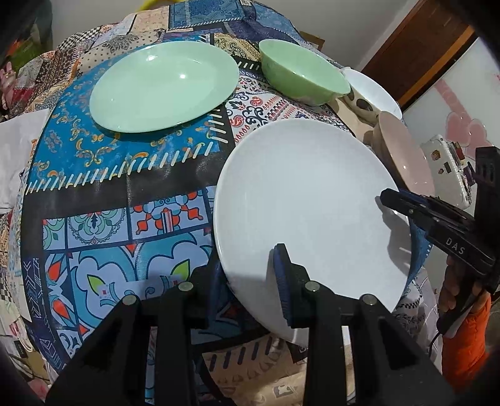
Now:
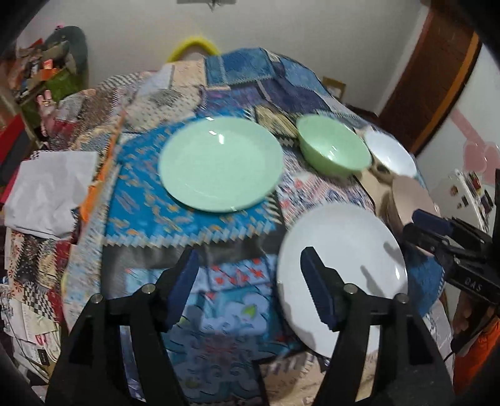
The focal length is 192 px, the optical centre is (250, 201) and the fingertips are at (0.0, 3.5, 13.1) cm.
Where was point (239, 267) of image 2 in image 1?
[169, 205]
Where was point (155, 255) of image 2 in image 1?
[71, 197]
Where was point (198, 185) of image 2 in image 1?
[128, 108]
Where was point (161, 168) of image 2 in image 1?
[92, 97]
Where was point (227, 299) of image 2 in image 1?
[151, 252]
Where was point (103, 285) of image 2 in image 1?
[23, 244]
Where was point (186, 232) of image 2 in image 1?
[107, 164]
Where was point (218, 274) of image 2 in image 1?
[142, 217]
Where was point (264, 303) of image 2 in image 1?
[201, 257]
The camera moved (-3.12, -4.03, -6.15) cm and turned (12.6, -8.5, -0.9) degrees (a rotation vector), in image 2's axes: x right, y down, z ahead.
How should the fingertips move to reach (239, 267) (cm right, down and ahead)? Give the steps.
Match in image 1: (169, 205)
Lens distortion: too large to triangulate
Estimated depth ≈ 20.6 cm
Right of the camera ≈ -1.2 cm
Down from the camera ≈ 7.4 cm
Offset = (right, down, depth) - fingertips = (-1.2, 7.4, 20.6) - (0.0, 3.5, 13.1) = (-1.2, 3.9, 7.5) cm
Would closing now pinch that exact spot? no
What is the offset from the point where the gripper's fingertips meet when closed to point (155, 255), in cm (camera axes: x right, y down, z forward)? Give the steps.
Match in image 1: (71, 197)
Lens distortion: too large to triangulate
Estimated depth ≈ 19.7 cm
Right of the camera ≈ -11.0 cm
Down from the camera ≈ 6.2 cm
Offset = (right, down, depth) - fingertips = (-11.0, 6.2, 19.7) - (0.0, 3.5, 13.1) = (-11.0, 2.7, 6.6) cm
Would closing now pinch that exact spot? no
